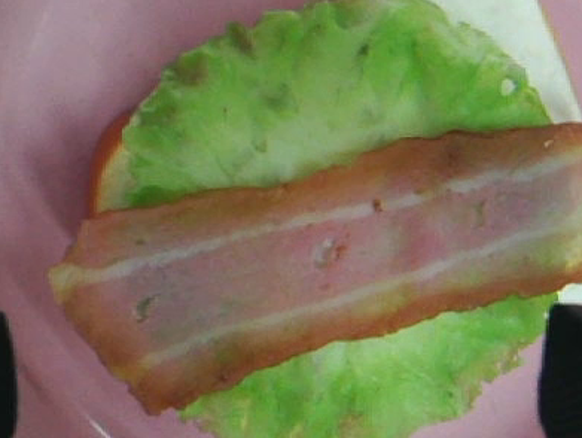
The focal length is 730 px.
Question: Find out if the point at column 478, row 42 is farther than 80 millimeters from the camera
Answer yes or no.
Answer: yes

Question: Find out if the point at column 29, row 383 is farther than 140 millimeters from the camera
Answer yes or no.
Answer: yes

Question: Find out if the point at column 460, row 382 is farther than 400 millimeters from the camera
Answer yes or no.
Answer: no

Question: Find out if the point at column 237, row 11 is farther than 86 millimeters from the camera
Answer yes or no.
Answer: yes

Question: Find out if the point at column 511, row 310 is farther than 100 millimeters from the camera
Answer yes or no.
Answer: yes

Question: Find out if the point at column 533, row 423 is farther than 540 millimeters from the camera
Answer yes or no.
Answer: no

